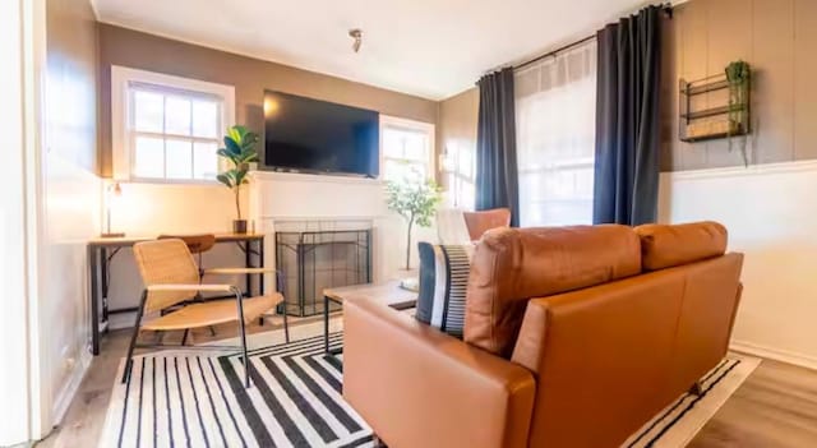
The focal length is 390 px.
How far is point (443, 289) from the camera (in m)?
1.258
